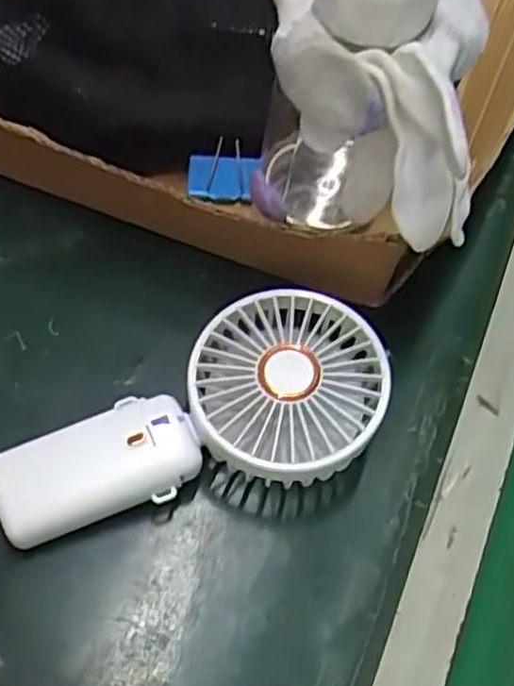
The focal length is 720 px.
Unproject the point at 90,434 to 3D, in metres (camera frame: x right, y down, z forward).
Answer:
(-0.075, 0.042, 0.316)

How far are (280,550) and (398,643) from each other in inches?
2.66

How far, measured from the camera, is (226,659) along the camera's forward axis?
0.301 meters

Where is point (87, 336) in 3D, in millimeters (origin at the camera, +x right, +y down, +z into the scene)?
(-89, -2, 376)

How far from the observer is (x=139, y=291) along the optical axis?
395mm

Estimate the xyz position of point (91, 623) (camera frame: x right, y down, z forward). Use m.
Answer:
(-0.074, 0.126, 0.299)

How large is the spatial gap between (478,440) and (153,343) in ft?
0.569

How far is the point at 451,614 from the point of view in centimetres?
33.1

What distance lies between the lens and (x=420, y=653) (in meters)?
0.319

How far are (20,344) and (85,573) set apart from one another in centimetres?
12.5

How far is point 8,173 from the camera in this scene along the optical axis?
0.404m

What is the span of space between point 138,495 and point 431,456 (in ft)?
0.485

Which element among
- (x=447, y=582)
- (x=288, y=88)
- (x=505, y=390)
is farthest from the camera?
(x=505, y=390)

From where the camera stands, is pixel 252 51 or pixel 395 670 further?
pixel 252 51

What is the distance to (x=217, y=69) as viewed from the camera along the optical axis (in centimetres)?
40.2

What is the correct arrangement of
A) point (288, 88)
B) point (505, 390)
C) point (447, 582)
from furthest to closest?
1. point (505, 390)
2. point (447, 582)
3. point (288, 88)

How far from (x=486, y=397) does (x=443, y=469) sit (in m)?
0.050

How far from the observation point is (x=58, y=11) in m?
0.405

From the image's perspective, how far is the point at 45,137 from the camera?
358 mm

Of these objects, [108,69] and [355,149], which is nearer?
[355,149]

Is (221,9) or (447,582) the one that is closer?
(447,582)

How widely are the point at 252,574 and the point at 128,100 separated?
10.16 inches

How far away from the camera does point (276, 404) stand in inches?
12.79
